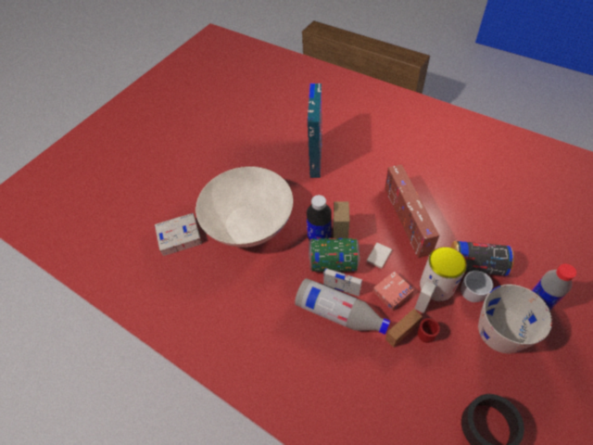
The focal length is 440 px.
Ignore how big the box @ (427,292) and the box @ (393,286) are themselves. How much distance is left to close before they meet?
0.017 meters
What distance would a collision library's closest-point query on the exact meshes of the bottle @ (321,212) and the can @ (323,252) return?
0.009 meters
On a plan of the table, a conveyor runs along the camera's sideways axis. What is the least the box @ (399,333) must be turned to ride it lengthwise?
39°
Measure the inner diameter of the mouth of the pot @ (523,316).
0.118 meters
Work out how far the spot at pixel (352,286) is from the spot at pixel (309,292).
0.097 meters
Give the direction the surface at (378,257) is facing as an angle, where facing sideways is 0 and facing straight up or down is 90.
90°
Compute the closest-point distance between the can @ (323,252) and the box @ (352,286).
0.009 meters
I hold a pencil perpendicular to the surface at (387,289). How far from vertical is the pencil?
0°
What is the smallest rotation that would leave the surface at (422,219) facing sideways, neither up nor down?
90°
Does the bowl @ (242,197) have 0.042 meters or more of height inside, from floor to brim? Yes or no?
yes
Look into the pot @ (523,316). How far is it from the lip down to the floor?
0.081 meters
